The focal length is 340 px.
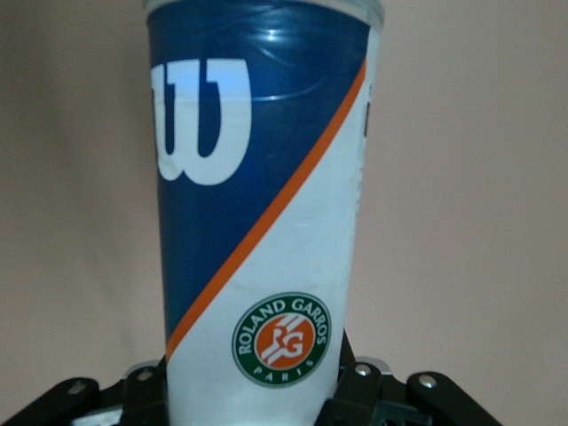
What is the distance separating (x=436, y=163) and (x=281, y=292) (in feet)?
0.74

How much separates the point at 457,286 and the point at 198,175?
26.7 centimetres

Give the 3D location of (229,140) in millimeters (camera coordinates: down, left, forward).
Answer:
(-16, 12, 75)

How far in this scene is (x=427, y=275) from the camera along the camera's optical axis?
0.914 ft

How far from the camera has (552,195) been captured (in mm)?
276

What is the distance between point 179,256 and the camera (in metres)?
0.09

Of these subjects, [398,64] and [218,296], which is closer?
[218,296]

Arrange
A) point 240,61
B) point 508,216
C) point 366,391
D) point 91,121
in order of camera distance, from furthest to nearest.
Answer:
point 508,216 → point 91,121 → point 366,391 → point 240,61

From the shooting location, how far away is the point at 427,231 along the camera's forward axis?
275 mm

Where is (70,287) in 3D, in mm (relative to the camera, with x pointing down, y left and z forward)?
(56, 167, 264)

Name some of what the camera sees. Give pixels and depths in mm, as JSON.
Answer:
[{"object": "can", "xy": [266, 222], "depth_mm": 81}]

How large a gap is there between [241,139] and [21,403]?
1.058 ft

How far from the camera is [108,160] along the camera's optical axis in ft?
0.84

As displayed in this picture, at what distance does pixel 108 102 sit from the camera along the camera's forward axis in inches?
9.89

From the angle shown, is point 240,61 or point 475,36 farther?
point 475,36

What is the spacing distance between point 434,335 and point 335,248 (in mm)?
241

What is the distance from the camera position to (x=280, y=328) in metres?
0.09

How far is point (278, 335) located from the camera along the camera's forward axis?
0.289 ft
